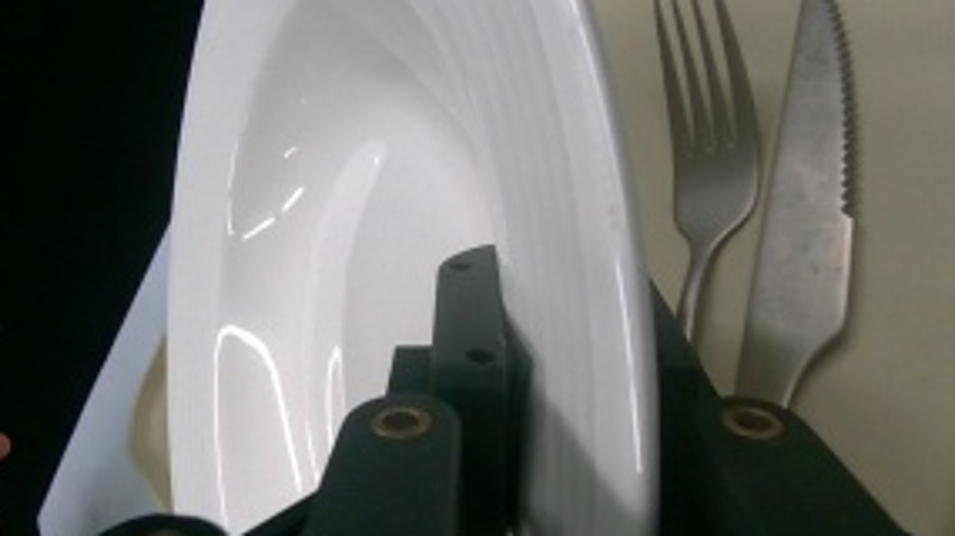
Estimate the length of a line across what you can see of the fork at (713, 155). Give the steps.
True size: about 2.2 cm
Opposite edges: (676, 159), (759, 152)
Size in the image = sqrt((759 - 676)^2 + (159 - 152)^2) = 83 px
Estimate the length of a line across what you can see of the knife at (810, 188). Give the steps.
True size: about 1.7 cm
Opposite edges: (773, 182), (849, 195)
Size in the image = sqrt((849 - 773)^2 + (195 - 182)^2) = 77 px
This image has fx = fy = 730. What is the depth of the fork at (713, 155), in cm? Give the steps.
Depth = focal length * true size / size in the image = 730 * 2.2 / 83 = 19.3 cm
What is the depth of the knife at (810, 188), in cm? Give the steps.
Depth = focal length * true size / size in the image = 730 * 1.7 / 77 = 16.1 cm
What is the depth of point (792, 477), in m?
0.065
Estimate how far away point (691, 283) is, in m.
0.175
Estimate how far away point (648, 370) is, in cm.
7.0
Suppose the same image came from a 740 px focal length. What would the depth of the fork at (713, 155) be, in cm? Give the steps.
Depth = focal length * true size / size in the image = 740 * 2.2 / 83 = 19.6 cm
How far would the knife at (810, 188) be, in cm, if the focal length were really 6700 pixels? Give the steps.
Depth = focal length * true size / size in the image = 6700 * 1.7 / 77 = 147.9 cm
